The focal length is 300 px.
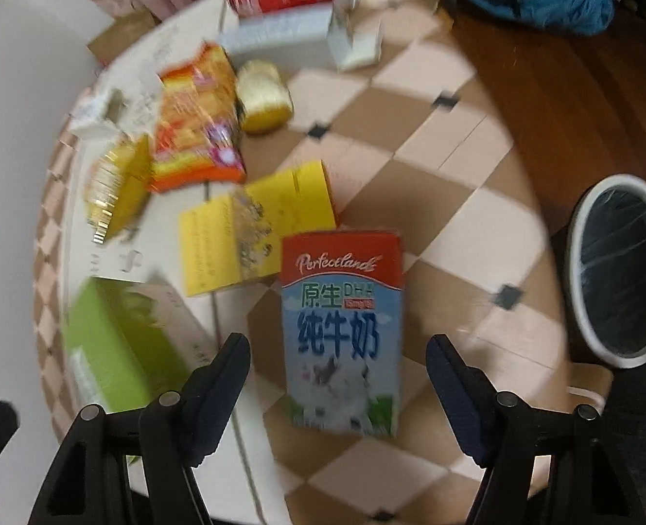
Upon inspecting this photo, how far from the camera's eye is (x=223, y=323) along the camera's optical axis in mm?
179

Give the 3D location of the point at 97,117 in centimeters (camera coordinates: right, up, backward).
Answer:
(-24.3, 15.2, -22.3)

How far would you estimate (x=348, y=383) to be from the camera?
0.099 metres

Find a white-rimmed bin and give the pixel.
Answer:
[626,266]

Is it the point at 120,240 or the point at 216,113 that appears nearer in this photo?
the point at 216,113

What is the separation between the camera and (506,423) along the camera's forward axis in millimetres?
61

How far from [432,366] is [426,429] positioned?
2.50 inches

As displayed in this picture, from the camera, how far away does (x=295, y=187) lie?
164 millimetres

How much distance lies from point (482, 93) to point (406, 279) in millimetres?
132

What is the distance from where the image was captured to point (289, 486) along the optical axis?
0.500 feet

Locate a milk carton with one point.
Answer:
(340,329)

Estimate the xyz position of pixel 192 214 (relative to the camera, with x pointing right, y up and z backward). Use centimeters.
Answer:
(-8.5, 3.1, -18.1)

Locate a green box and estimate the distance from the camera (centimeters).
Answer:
(111, 358), 11.5 centimeters

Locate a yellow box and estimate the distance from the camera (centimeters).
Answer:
[252,232], 16.7 centimeters

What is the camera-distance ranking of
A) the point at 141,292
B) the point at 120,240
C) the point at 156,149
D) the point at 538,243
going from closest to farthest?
the point at 538,243 < the point at 141,292 < the point at 156,149 < the point at 120,240

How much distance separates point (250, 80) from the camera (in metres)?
0.171

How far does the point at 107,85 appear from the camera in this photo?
0.977 ft

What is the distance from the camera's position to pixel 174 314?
171 mm

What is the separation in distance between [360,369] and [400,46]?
0.209 meters

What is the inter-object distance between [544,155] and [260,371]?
70.6 centimetres

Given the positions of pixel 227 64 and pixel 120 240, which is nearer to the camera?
pixel 227 64
